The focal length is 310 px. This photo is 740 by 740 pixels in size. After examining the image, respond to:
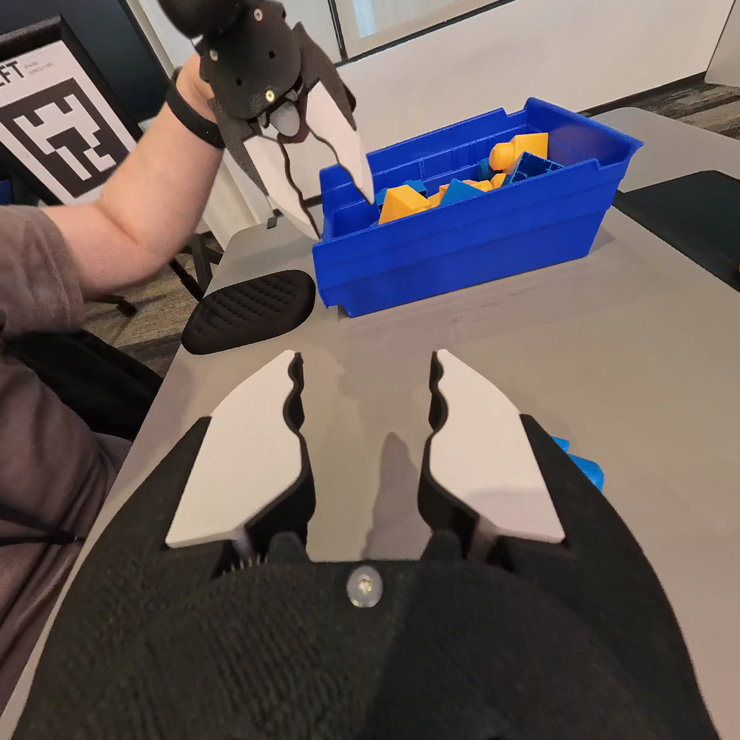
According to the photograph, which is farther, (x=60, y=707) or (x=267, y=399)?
(x=267, y=399)

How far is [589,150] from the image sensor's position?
299 mm

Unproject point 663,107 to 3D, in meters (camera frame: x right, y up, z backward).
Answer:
(2.040, 1.825, -2.158)

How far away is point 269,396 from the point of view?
9.9cm

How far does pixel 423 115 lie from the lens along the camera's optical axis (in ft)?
7.52

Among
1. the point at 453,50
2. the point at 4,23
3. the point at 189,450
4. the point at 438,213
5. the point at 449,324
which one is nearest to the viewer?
the point at 189,450

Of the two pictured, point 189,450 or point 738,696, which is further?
point 738,696

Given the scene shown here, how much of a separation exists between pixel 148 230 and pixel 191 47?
247.8cm

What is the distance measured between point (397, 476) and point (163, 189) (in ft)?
1.31

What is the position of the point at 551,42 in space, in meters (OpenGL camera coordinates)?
(1.199, 2.163, -2.053)

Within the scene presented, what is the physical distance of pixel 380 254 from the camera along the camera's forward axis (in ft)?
0.98

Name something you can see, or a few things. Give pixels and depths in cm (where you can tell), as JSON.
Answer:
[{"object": "lone blue block", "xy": [581, 464]}, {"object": "blue bin", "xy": [460, 248], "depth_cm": 30.3}, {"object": "table", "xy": [600, 360], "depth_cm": 25.0}, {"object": "framed black-and-white marker board", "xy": [60, 132], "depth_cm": 60.2}]

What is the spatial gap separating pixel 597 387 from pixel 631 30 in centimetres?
325.0

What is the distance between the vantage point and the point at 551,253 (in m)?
0.32

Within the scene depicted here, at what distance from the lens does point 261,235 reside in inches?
23.85

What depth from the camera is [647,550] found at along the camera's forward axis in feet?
0.56

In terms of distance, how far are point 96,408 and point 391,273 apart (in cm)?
56.7

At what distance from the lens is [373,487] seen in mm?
234
